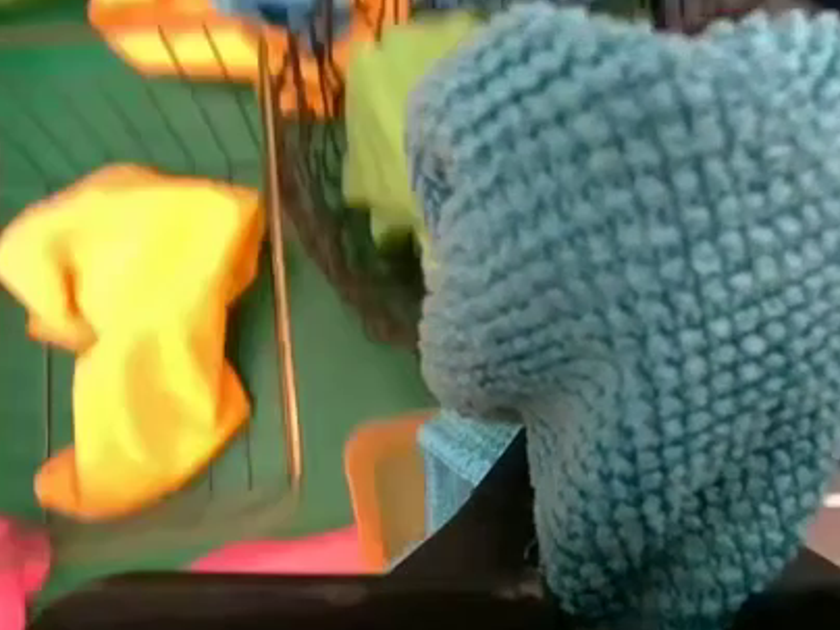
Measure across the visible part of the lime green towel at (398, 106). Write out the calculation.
Actual span ≈ 12.3 cm
Edge pixels: (372, 225), (419, 18)
Apparent span = √((419 − 372)² + (225 − 18)²) = 212 px
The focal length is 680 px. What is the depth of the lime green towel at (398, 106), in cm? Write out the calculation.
Depth = focal length × actual span ÷ apparent span = 680 × 12.3 ÷ 212 = 39.5 cm
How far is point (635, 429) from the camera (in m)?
0.06
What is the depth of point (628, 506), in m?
0.06
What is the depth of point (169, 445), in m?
0.42
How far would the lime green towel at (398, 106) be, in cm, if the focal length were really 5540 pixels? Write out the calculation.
Depth = focal length × actual span ÷ apparent span = 5540 × 12.3 ÷ 212 = 321.4 cm
